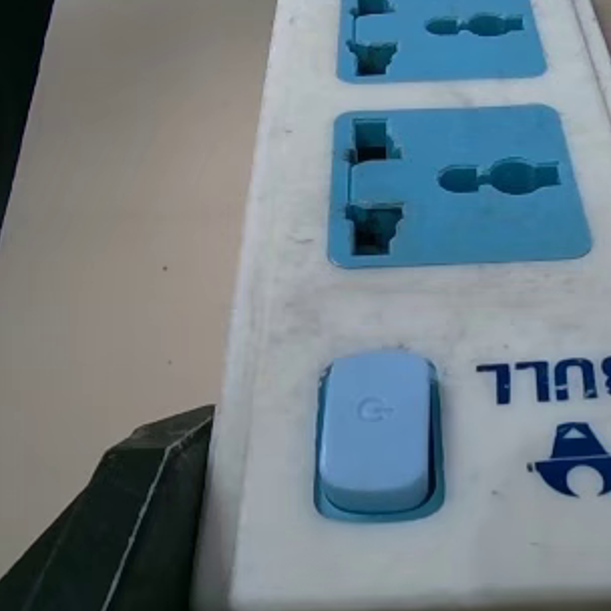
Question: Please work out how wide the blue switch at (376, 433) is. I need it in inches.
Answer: 0.5in

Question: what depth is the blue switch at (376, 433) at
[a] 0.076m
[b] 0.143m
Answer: [a]

